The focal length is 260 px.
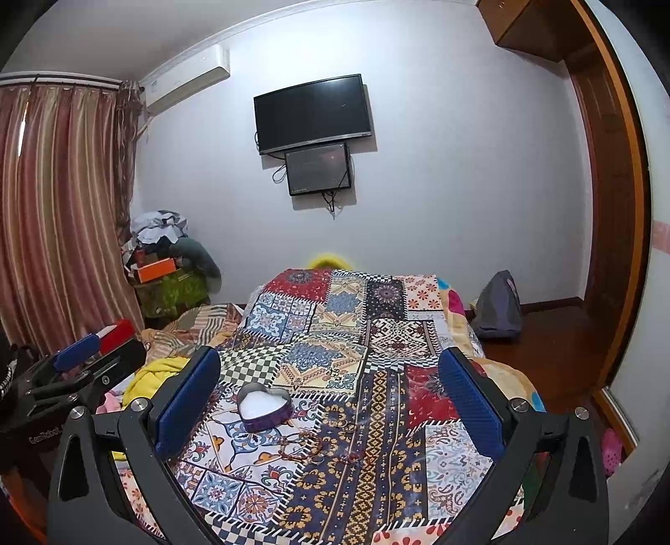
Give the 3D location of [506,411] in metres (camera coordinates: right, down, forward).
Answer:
(0.060, 0.045, 0.062)

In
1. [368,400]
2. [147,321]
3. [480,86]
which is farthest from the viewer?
[147,321]

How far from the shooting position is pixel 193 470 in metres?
0.269

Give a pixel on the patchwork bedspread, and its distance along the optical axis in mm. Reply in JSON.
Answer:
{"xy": [377, 482], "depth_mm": 253}

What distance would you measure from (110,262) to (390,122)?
7.159ft

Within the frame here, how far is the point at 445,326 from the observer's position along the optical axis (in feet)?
2.449

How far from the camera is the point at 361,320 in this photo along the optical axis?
813 mm

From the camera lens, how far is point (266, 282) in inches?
72.76

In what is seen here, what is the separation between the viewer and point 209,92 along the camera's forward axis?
1464mm

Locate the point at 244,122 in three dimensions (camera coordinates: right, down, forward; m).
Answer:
(-0.571, -1.073, 1.505)

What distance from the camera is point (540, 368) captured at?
100.3 centimetres

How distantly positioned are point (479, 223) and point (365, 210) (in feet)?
2.448

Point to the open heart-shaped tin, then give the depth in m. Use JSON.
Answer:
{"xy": [263, 409], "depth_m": 0.393}

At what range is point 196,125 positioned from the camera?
5.137 ft

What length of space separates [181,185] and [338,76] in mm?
1425

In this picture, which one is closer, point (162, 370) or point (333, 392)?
point (333, 392)

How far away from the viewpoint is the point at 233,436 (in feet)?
1.142

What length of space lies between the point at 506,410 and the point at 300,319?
0.807 meters

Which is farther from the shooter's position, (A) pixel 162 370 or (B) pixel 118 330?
(B) pixel 118 330
